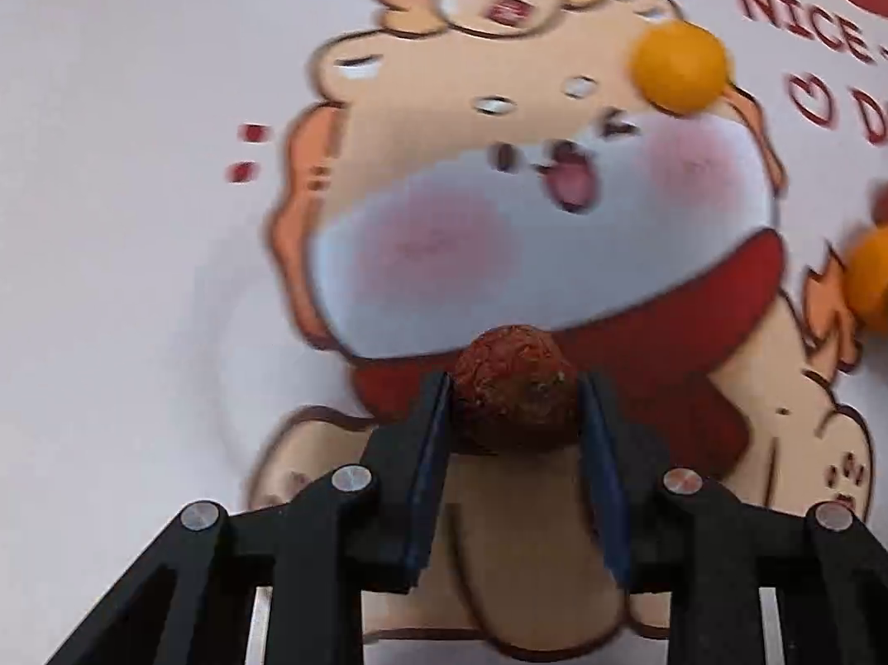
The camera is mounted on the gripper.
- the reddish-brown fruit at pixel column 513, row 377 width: 2.7 centimetres
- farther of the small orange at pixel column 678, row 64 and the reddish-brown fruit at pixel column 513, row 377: the small orange
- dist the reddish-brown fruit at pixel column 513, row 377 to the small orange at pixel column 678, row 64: 10.9 centimetres
